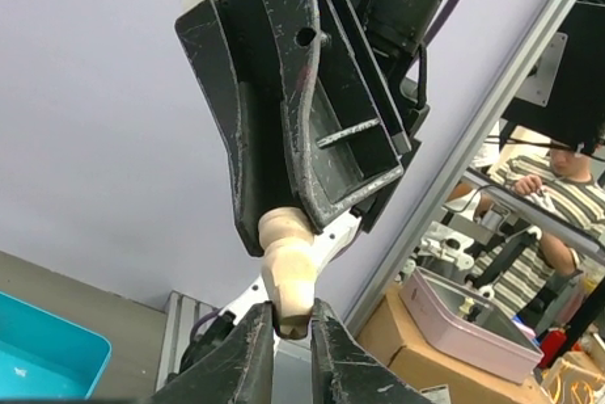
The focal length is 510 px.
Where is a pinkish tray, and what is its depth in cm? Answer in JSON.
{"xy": [485, 339], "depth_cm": 75.5}
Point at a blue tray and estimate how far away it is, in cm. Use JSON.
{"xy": [46, 357], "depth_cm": 55.8}
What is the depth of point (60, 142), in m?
0.70
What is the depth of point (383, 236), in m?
0.83
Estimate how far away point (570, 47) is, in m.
0.86
